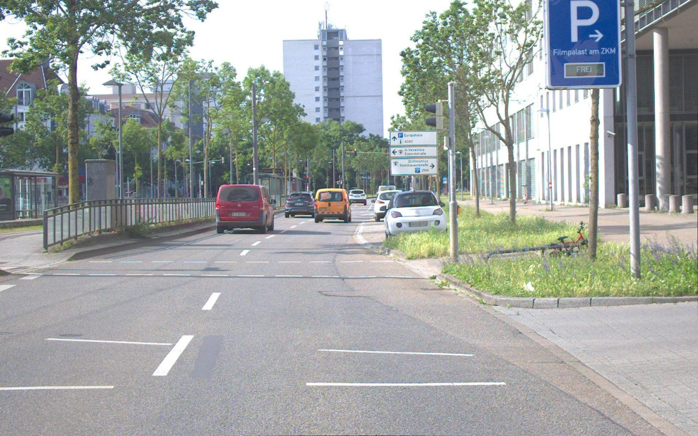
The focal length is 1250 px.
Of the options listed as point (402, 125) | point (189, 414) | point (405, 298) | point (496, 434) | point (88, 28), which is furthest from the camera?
point (402, 125)

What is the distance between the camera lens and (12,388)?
9.87 m

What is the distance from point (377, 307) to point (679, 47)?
113 ft

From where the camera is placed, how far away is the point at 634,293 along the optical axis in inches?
638

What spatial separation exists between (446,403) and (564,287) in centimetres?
821

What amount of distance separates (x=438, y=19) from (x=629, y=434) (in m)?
26.9

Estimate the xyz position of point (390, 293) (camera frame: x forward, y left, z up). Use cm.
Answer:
(1956, -68, -125)

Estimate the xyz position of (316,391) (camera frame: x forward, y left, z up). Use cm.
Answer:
(956, 23, -136)

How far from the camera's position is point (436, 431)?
26.4ft

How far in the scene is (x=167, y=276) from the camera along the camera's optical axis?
74.6ft

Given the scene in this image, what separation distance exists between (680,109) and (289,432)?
42.9m

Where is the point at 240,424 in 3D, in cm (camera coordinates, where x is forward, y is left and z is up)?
(820, 70, -138)

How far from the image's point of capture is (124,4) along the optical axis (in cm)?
3129

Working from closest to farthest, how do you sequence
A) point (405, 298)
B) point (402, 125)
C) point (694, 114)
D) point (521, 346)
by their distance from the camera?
point (521, 346)
point (405, 298)
point (694, 114)
point (402, 125)

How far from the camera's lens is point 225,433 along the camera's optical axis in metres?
8.02

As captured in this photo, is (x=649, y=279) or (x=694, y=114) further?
(x=694, y=114)

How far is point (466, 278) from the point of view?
20947 millimetres

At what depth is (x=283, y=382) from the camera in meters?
10.1

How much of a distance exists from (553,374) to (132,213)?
2782cm

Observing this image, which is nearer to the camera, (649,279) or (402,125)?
(649,279)

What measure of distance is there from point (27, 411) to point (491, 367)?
4.24m

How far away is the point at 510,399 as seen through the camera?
9287 mm

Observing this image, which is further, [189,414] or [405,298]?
[405,298]
